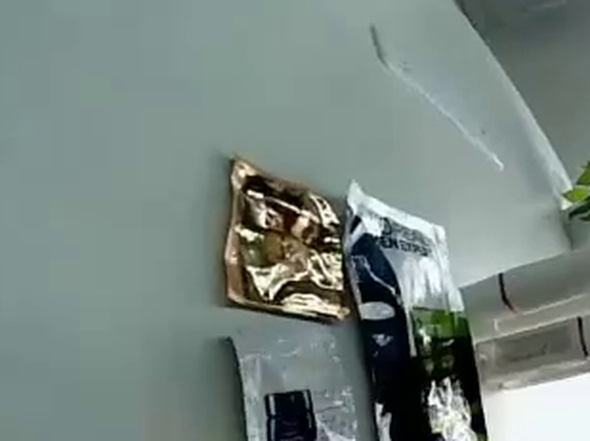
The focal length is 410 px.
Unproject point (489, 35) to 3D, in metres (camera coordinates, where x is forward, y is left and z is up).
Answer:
(2.755, -1.448, 1.577)

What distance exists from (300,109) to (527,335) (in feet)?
0.67

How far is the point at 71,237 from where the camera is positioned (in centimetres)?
11.4

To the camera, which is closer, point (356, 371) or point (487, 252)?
point (356, 371)

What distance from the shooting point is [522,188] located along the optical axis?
1.939 ft

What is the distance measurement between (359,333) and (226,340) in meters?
0.07

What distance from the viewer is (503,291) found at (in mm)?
250

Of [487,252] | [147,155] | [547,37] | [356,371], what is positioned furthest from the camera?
[547,37]

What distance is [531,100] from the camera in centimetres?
242.5

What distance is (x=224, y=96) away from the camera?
18.5 centimetres

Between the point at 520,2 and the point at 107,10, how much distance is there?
11.501 feet

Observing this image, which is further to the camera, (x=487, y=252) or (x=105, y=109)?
(x=487, y=252)

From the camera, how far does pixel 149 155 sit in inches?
5.74

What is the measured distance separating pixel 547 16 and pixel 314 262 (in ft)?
11.00

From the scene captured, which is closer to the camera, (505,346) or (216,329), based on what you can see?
(216,329)

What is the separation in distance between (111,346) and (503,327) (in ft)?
0.83

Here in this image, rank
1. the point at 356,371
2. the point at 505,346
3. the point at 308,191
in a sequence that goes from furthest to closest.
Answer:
the point at 505,346, the point at 308,191, the point at 356,371

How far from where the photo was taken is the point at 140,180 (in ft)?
0.46

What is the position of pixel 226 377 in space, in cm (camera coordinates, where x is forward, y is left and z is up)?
(13.1, 2.6, -5.2)

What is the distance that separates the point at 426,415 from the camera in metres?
0.19

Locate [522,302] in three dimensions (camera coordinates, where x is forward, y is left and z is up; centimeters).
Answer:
(24.1, -15.5, -5.4)

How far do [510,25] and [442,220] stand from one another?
10.536 ft

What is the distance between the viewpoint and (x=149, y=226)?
0.14 metres
